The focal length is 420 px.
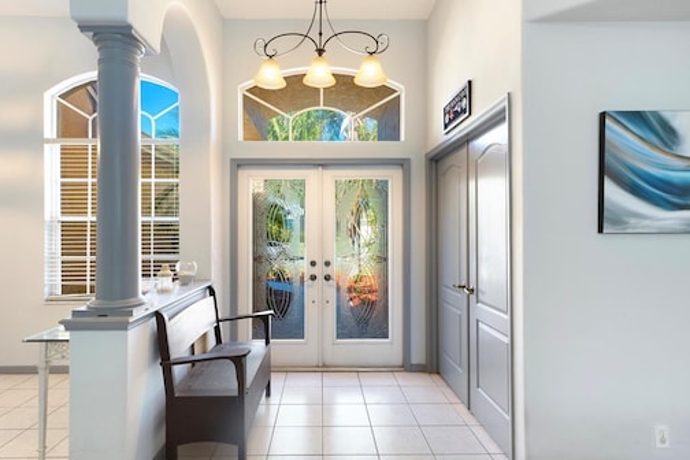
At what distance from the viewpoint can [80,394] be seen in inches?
80.3

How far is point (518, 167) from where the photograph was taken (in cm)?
230

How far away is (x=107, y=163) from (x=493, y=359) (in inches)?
105

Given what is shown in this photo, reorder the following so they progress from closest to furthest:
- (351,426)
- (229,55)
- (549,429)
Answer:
(549,429), (351,426), (229,55)

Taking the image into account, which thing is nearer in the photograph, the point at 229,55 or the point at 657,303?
the point at 657,303

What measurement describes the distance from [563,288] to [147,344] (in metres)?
2.28

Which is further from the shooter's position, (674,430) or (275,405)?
(275,405)

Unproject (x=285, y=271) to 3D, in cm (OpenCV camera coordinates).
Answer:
(-63, 43, 431)

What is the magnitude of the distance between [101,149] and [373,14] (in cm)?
306

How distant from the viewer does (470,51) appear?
10.0 ft

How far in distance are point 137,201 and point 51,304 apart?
266 cm

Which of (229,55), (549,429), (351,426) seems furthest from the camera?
(229,55)

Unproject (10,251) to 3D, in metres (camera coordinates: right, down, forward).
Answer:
(-3.34, 0.21, 3.99)

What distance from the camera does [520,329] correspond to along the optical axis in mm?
2262

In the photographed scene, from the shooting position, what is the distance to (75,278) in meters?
4.19

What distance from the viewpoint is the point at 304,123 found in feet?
14.3

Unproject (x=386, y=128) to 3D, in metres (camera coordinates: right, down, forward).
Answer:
(0.42, -1.06, 4.41)

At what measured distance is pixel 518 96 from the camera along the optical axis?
230cm

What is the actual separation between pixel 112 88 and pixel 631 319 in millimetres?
3010

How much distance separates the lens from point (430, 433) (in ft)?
9.70

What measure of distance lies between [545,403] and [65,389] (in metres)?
3.85

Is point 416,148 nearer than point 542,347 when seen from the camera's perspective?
No

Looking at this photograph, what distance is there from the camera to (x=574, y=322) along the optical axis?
2.25 m
